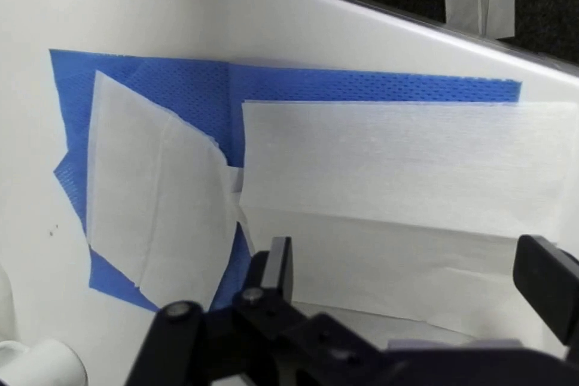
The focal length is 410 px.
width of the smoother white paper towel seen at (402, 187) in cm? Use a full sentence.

The smoother white paper towel seen at (402, 187) is approximately 20.1 centimeters in width.

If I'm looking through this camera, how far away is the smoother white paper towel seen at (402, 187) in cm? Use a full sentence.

The smoother white paper towel seen at (402, 187) is at a depth of 26.1 centimeters.

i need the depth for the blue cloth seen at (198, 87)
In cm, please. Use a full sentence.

The camera sees the blue cloth seen at (198, 87) at a depth of 30.2 centimeters.

